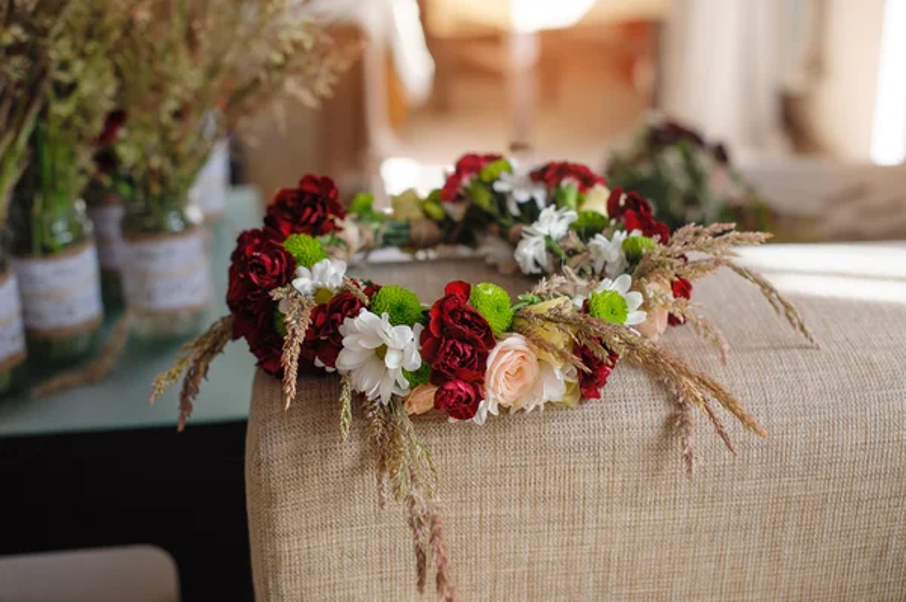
| the glass jar seen at column 55, row 275 span across | 6.0 cm. |
| the cream rose seen at column 511, row 371 → the white daisy flower seen at column 378, row 355 length | 6.8 cm. |
| length (the glass jar seen at column 55, row 275) | 12.8 cm. |
| width across the white daisy flower seen at column 378, row 355 | 4.5 cm. |
